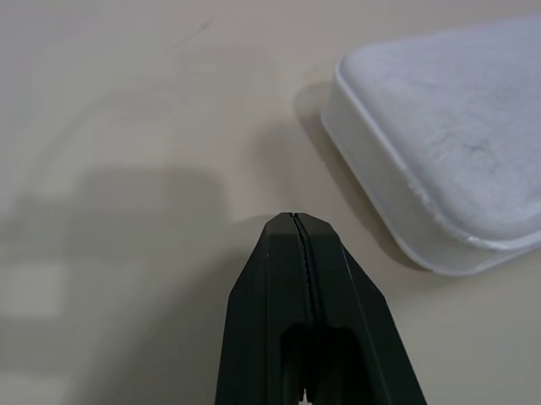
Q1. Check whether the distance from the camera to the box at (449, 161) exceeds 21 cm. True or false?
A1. false

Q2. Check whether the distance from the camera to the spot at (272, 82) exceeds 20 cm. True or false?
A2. false

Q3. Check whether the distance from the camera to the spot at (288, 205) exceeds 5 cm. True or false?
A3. true

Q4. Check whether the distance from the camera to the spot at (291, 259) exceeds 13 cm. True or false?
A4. false

